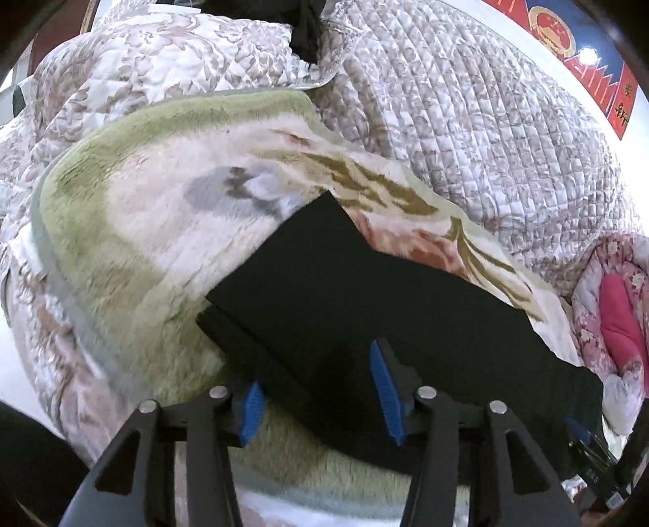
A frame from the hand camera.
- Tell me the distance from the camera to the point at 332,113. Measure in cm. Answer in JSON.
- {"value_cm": 43.0}
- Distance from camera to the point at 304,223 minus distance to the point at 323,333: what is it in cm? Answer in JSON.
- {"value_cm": 4.6}
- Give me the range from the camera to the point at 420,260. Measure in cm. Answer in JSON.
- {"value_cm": 25.5}
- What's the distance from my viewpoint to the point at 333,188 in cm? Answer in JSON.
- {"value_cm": 24.5}
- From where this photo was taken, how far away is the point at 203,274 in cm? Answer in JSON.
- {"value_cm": 12.0}
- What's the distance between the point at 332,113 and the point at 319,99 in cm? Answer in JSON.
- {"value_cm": 4.2}
